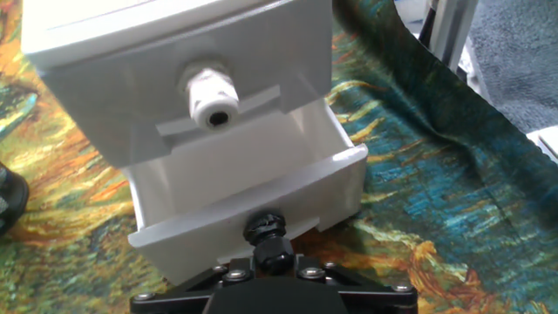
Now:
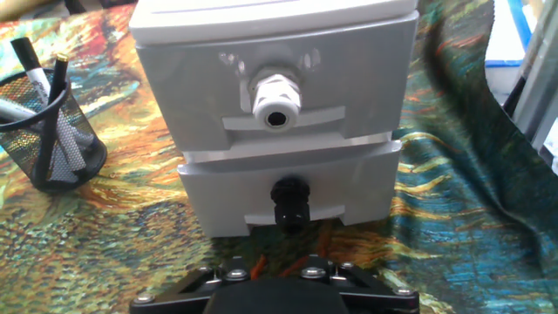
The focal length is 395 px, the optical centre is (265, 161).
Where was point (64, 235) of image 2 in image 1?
[11, 287]
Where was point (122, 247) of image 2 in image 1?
[84, 279]
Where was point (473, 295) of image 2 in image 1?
[433, 219]
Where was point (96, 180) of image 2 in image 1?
[26, 217]
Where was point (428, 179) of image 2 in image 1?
[365, 124]
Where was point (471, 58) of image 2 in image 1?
out of view
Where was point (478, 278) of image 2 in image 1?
[433, 203]
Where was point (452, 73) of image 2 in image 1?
[362, 14]
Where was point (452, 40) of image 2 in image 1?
out of view
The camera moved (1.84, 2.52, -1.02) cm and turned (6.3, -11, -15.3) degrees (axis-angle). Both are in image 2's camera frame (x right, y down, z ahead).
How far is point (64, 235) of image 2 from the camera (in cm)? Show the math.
Same point in image 1: (11, 287)
Lens distortion: too large to triangulate
Depth by eye ≈ 38.8 cm
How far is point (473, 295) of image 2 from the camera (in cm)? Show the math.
Same point in image 1: (433, 219)
Lens distortion: small
Without the rotation = (433, 219) rotated by (-6.3, 11, 15.3) degrees = (506, 332)
Parallax in y = 332 - 295 = 37 px
Pixels from centre = 332 - 161 = 171 px
Depth = (focal length * move down - pixels from centre * move ahead) / parallax = (395 * 2.52 - 171 * (-1.02)) / 37 = (995.4 - (-174.42)) / 37 = 1169.82 / 37 = 31.6 cm
